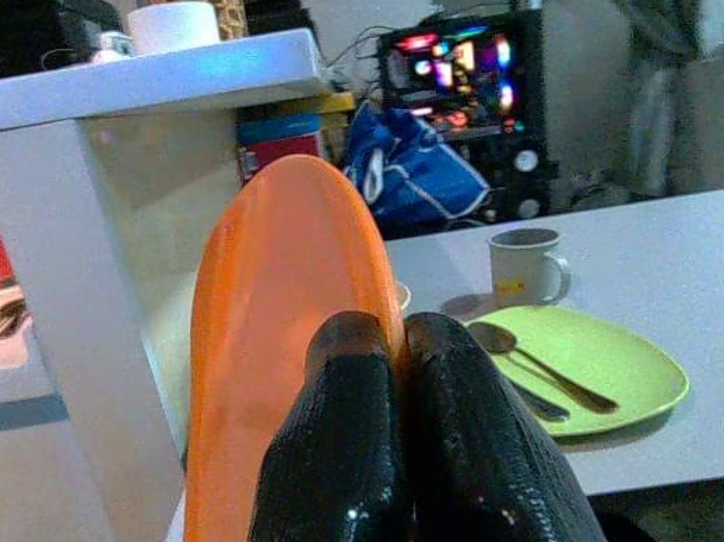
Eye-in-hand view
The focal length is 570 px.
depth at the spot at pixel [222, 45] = 44 cm
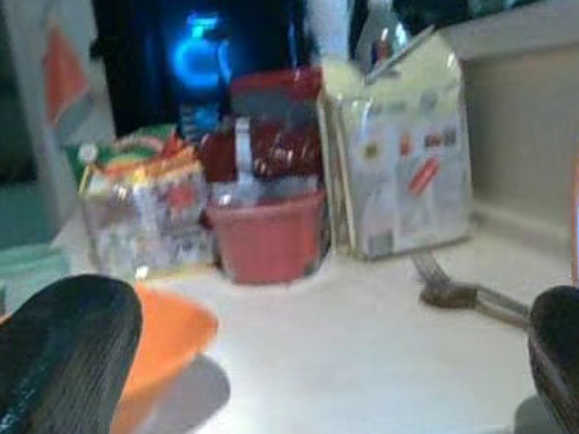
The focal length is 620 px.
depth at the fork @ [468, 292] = 52 cm
